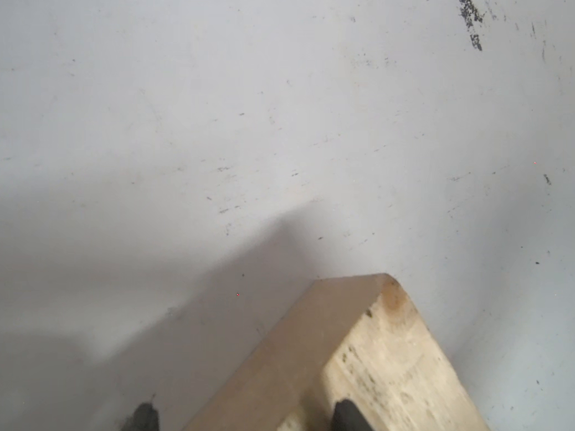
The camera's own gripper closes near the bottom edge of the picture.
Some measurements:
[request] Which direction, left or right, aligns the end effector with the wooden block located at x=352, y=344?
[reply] right
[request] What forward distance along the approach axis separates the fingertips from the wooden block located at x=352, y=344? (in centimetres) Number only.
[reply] 1.5
